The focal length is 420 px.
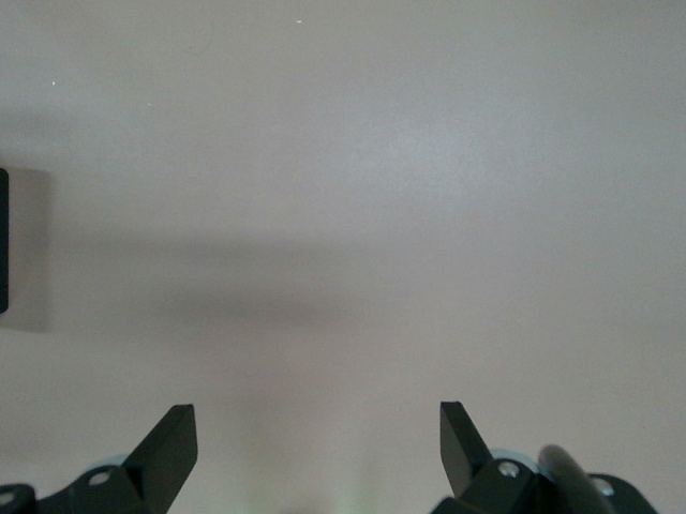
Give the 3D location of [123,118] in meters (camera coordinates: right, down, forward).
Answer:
(-0.323, -0.204, 0.598)

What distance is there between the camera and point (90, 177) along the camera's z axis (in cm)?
61.3

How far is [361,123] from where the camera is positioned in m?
0.588

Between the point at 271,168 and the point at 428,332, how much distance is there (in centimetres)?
33.9

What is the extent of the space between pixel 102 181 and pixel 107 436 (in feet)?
1.364

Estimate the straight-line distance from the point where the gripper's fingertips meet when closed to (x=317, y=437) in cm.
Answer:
55.4

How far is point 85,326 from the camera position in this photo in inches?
25.60

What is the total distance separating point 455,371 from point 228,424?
372mm

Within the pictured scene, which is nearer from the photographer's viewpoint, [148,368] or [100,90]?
[100,90]

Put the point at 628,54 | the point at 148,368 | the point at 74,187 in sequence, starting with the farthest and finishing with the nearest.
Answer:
the point at 148,368, the point at 74,187, the point at 628,54

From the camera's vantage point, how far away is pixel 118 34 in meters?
0.580

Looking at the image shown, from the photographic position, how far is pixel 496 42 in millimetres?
565

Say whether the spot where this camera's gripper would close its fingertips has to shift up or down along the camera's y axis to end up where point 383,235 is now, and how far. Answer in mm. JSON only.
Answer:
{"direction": "up", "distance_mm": 95}

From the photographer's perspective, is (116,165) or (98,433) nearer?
(116,165)

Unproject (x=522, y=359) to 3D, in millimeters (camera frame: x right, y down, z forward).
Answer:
(272, 155, 635)

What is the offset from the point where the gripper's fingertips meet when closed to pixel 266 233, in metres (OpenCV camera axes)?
(-0.107, -0.096, 0.454)

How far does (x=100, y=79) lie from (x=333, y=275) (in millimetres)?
440

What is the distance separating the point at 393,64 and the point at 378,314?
0.359 metres

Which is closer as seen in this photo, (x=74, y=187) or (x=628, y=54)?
(x=628, y=54)

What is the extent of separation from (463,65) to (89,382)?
2.460ft

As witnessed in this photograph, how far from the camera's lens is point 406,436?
0.661 metres

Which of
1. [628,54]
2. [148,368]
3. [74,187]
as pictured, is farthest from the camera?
[148,368]

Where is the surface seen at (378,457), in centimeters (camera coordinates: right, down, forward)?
(5.4, 32.3, 66.9)

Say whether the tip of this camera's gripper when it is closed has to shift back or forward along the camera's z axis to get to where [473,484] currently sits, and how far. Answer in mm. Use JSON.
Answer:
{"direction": "back", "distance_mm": 58}

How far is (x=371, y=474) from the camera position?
0.674 m

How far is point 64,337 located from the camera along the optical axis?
654mm

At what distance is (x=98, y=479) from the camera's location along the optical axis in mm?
103
